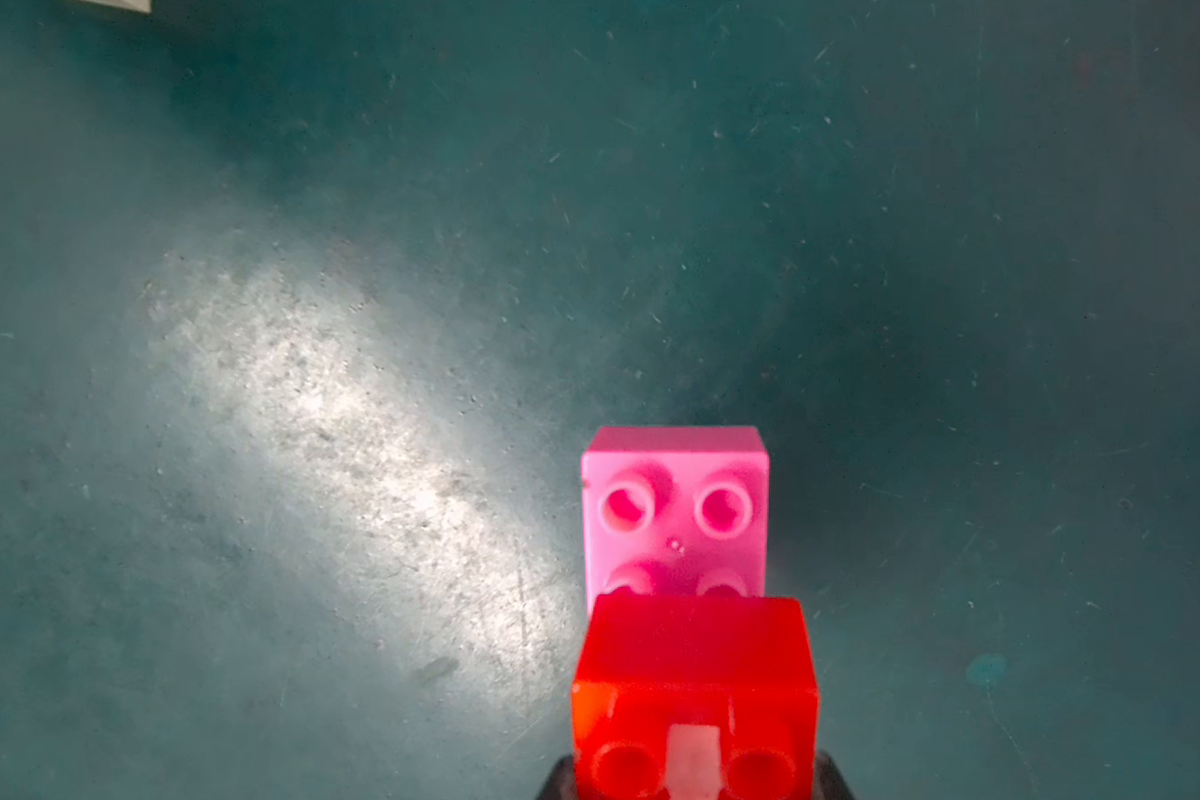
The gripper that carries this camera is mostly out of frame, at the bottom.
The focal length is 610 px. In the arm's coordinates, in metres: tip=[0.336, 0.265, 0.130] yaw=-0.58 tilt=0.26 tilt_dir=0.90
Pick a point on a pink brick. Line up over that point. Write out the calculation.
Pink brick: pixel (673, 497)
Going straight down, the gripper lands at: (678, 794)
Offset right in the image ≈ -0.002 m
Offset up in the image ≈ 0.041 m
Image right, in the arm's axes = (cos(yaw), sin(yaw)) = (cos(-0.58), sin(-0.58)) = (0.836, -0.548)
Image up, in the arm's axes = (-sin(yaw), cos(yaw)) = (0.548, 0.836)
Move = offset right × image right + offset up × image up = -0.002 × (0.836, -0.548) + 0.041 × (0.548, 0.836) = (0.021, 0.035) m
Target = tip + move = (0.336, 0.265) + (0.021, 0.035) = (0.357, 0.300) m
Length of the move = √(0.021² + 0.035²) = 0.041 m
Lined up to begin with (within 0.02 m)? 0.041 ≥ 0.02, so no
